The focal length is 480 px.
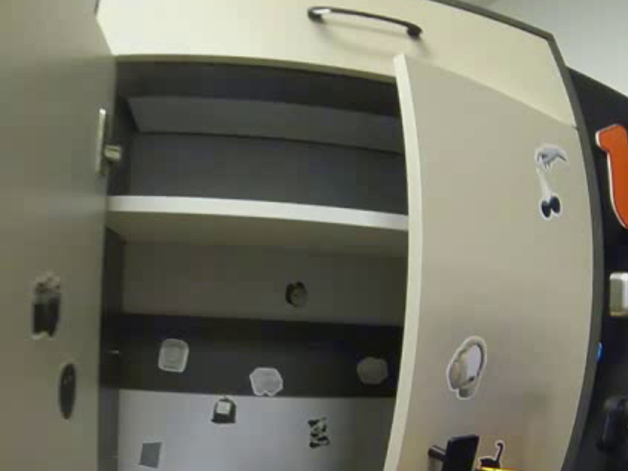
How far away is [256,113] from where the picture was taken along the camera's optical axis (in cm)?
58.7

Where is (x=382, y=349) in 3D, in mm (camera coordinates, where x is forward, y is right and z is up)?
(688, 107, -186)

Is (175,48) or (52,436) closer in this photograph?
(52,436)

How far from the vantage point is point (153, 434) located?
590mm

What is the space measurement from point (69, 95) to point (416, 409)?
1.011ft

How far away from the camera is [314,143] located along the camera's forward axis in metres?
0.722

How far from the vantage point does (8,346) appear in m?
0.162

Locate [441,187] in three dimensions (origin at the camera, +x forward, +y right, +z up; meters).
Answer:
(0.314, 0.087, 0.039)

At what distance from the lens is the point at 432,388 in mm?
289

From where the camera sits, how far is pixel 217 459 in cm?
60.3

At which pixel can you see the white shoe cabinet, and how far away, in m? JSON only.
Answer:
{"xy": [256, 17], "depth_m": 0.426}

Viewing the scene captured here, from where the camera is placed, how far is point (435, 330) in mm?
295

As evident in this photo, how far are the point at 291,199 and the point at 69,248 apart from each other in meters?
0.456

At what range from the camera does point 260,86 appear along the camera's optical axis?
1.563 ft

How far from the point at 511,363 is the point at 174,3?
1.507ft

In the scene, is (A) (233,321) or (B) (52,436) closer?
(B) (52,436)

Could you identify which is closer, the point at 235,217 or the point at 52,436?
the point at 52,436

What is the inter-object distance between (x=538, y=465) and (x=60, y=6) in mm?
508
